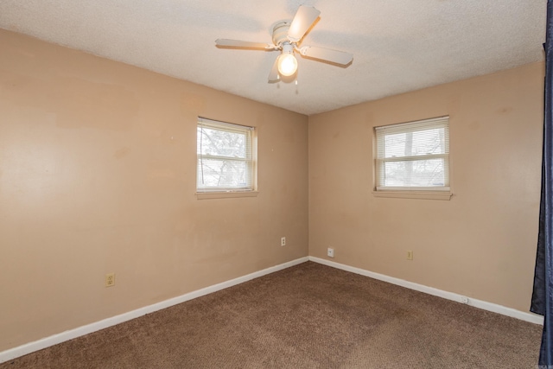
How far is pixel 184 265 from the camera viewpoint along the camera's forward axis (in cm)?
294

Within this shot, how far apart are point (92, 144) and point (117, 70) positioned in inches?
29.3

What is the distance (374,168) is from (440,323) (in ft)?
6.37

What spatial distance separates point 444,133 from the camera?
310 cm

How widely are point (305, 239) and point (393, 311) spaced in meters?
1.89

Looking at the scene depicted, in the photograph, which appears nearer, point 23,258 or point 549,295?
point 549,295

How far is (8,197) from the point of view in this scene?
200 cm

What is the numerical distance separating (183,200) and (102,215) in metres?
0.78

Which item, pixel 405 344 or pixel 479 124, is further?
pixel 479 124

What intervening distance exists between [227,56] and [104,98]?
3.91 ft

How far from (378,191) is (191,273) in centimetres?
260

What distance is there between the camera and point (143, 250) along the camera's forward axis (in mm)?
2639

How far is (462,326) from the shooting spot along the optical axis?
7.92 feet

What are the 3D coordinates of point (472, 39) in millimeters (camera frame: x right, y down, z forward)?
(1558, -1156, 2113)

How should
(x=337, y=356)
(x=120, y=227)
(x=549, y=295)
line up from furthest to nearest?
(x=120, y=227)
(x=337, y=356)
(x=549, y=295)

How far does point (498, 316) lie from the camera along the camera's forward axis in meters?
2.58

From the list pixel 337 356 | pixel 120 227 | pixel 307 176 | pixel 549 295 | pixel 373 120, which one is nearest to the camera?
pixel 549 295

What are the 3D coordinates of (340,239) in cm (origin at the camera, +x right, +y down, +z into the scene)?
(96, 84, 401)

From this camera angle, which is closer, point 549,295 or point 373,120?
point 549,295

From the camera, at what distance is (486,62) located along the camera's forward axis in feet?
8.20

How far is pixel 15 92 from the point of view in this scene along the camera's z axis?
2.03 m

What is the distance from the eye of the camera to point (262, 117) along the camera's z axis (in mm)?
3746

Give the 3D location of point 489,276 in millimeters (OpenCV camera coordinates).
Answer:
(2193, 952, 2732)
